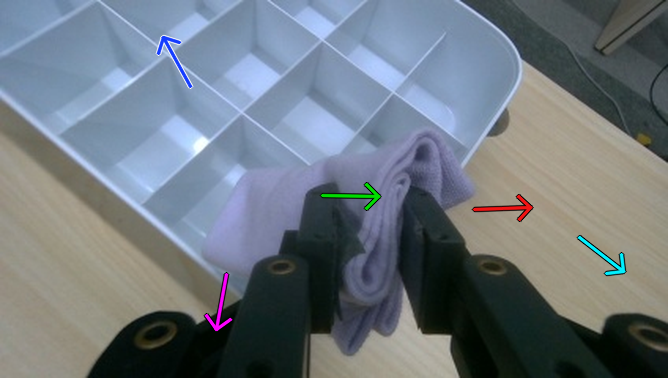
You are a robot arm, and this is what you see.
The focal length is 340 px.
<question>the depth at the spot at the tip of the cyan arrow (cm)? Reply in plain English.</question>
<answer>27.8 cm from the camera.</answer>
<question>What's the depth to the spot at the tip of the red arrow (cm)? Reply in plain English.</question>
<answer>About 28.3 cm.</answer>
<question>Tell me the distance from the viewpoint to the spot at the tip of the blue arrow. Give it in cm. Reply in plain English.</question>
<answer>Estimated at 27.7 cm.</answer>
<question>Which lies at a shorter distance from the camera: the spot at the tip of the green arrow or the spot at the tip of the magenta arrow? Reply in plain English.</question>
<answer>Pretty sure it's the spot at the tip of the magenta arrow.</answer>
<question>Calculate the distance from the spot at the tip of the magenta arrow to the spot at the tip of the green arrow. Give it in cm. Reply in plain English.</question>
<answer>roughly 4.8 cm</answer>
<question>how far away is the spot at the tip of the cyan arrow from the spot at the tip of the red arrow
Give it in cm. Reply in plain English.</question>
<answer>9.1 cm</answer>
